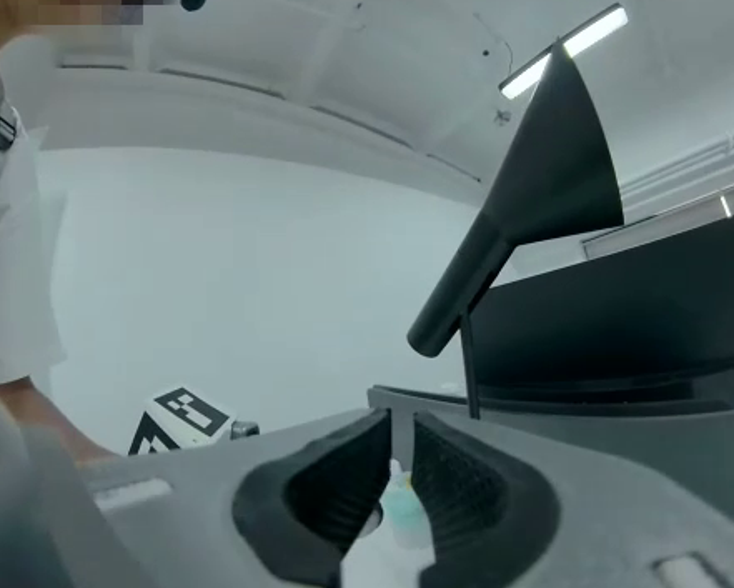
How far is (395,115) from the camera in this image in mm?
2457

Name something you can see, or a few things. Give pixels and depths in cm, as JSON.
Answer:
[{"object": "bottle", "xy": [400, 510], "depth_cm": 36.2}, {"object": "lamp", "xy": [553, 185], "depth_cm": 13.1}]

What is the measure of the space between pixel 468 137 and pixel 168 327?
11.354 ft

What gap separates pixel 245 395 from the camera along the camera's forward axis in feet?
4.225

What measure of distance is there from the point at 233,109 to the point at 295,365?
207.9 centimetres

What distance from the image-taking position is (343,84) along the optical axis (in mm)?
2042

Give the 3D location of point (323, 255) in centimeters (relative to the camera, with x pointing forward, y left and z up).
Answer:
(170.3, 29.7, 26.0)

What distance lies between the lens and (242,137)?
170.0 cm

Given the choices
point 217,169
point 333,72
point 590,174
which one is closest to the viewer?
point 590,174

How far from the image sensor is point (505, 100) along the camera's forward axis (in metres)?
1.970

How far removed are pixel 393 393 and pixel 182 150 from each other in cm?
191.9

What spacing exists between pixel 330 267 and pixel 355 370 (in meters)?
0.713

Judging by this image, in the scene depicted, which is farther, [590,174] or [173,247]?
[173,247]

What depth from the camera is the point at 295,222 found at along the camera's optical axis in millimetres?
1654

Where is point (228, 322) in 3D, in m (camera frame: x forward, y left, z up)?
(1.334, 0.774, -0.158)

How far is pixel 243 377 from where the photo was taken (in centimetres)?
130.7

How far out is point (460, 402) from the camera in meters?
0.438

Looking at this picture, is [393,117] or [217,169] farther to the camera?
[393,117]
